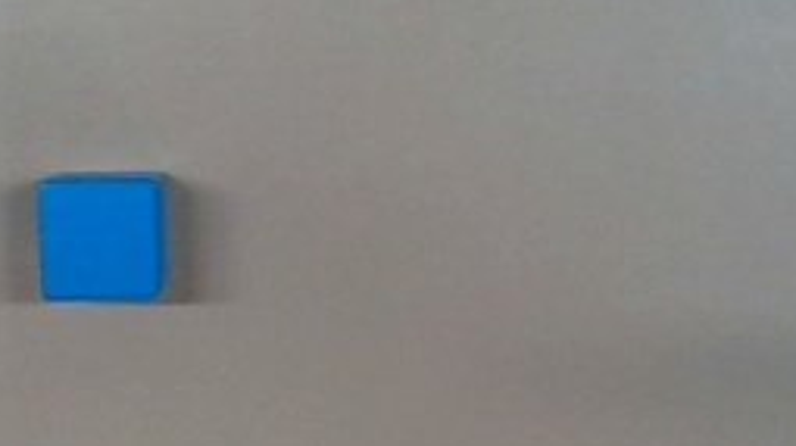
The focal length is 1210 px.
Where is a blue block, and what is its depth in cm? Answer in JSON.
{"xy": [104, 219], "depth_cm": 49.7}
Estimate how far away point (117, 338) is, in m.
0.560
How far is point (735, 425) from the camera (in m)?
0.564
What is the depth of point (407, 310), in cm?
55.4
